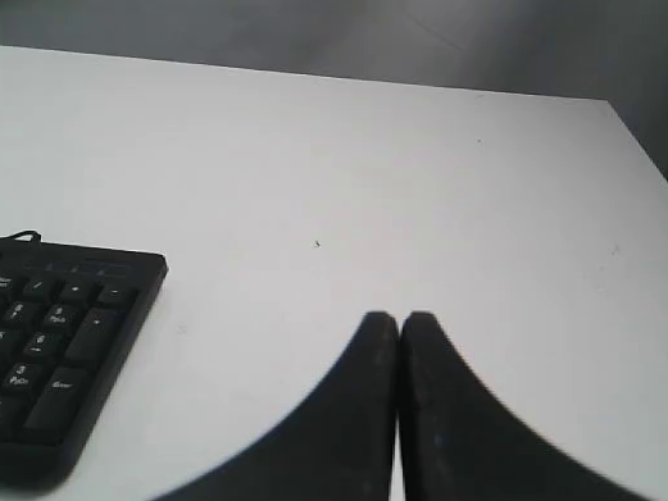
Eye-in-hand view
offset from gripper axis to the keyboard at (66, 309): left by 17 centimeters; down by 9 centimeters
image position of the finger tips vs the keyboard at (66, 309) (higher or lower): lower
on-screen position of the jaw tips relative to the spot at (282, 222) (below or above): below
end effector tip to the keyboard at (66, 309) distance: 27 centimeters
